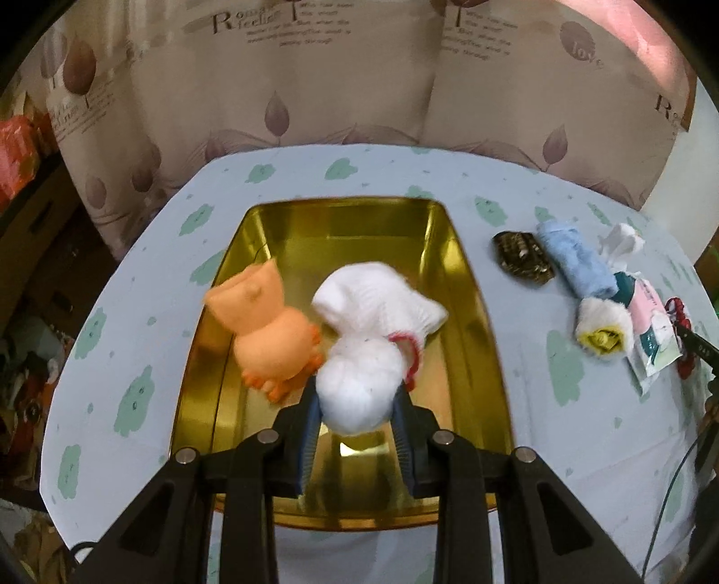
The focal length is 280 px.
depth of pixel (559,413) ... 6.2 inches
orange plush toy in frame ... Yes
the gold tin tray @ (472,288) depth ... 6.6 inches
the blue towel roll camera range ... 8.5 inches
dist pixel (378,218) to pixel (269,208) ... 3.9 inches
